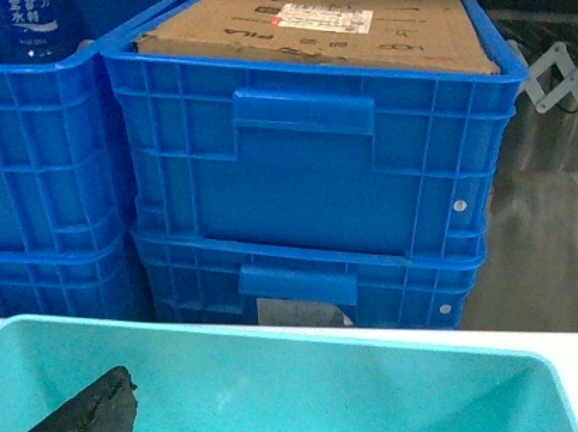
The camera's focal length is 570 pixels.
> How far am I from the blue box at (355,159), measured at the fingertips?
Around 35.5 centimetres
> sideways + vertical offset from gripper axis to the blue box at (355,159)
1.4 centimetres to the right, 8.1 centimetres down
